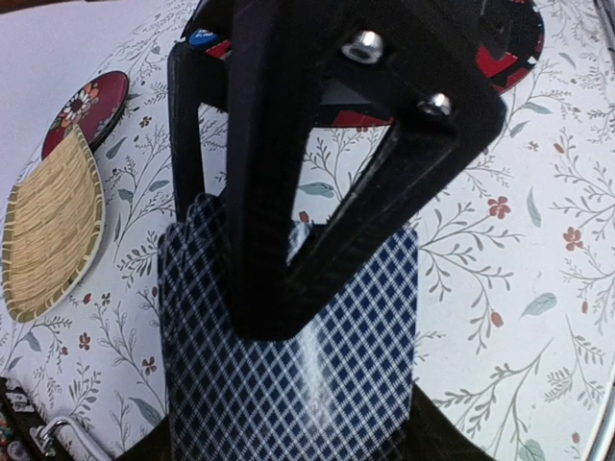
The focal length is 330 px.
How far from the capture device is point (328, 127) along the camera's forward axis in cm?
25.7

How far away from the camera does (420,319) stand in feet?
0.61

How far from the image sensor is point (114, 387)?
0.21 meters

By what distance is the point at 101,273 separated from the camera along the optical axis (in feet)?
0.83

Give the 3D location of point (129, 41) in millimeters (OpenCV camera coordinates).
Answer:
(-294, -308, 434)

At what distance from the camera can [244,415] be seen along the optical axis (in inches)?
2.50

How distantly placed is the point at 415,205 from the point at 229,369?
0.174 feet

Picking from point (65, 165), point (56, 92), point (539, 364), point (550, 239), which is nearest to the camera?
point (539, 364)

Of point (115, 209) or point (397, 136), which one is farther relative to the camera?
point (115, 209)

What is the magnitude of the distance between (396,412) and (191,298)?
56 millimetres

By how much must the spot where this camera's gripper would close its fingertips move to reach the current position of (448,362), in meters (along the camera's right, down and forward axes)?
(0.085, 0.029, 0.078)

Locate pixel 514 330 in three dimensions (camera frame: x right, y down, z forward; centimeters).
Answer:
(13.0, 6.5, 16.8)

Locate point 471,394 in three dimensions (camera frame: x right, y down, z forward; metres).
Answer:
(0.099, 0.100, 0.160)

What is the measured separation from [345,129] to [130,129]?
241 millimetres

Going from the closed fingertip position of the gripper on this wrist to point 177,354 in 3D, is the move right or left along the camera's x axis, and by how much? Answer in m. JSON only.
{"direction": "left", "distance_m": 0.027}

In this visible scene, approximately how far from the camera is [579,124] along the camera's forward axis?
20.9 centimetres

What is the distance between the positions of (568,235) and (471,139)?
195mm

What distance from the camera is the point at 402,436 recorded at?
2.73 inches

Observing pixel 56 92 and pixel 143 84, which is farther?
pixel 56 92

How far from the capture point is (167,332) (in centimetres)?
6.1

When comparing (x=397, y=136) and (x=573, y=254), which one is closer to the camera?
(x=397, y=136)

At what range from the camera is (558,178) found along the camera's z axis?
197 mm

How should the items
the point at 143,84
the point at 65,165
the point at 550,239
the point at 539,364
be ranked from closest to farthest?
the point at 539,364
the point at 550,239
the point at 65,165
the point at 143,84

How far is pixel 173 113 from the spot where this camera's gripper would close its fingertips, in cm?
10.5

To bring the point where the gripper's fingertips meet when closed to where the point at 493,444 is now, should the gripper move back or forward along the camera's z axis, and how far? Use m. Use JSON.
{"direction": "forward", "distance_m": 0.050}

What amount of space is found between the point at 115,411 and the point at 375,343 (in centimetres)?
23.8

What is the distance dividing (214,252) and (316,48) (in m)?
0.04
